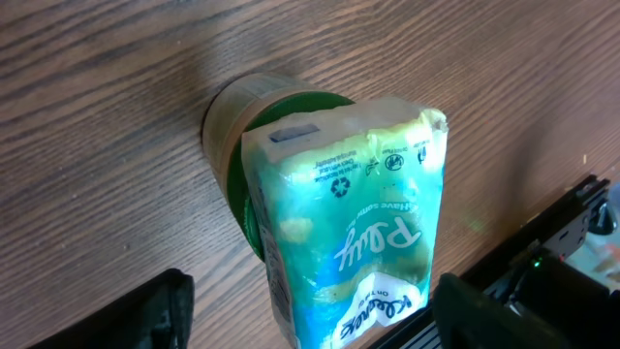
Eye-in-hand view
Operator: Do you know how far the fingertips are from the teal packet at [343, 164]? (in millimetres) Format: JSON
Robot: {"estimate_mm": 45}
